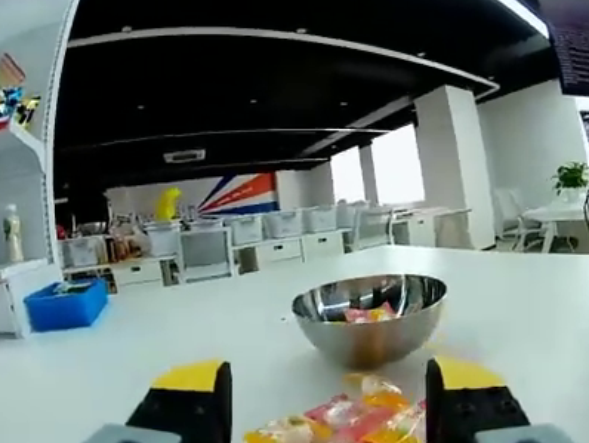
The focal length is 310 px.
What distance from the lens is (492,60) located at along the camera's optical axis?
3.225 m

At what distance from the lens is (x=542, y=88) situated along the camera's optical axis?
130.33 inches

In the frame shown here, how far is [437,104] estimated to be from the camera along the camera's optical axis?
4013 millimetres

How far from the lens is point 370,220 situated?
286.8 centimetres

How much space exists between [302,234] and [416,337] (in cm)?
241.6

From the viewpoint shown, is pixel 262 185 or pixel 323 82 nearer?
pixel 323 82

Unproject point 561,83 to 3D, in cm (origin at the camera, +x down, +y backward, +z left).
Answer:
(-37.1, -54.1, -70.4)

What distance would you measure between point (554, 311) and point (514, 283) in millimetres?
185

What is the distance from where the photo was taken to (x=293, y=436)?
8.54 inches

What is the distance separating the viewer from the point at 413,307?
389 mm

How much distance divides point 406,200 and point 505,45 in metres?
3.122

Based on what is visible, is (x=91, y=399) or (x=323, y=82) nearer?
(x=91, y=399)

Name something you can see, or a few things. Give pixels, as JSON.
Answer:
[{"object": "bowl", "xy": [370, 314]}, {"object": "table", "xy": [62, 388]}]

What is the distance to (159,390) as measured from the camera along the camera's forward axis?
0.082 metres

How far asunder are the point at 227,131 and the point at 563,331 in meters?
5.183

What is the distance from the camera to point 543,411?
171 mm

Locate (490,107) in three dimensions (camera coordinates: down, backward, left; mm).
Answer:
(-1950, -4287, -3297)

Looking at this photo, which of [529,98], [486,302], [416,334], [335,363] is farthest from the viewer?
[529,98]
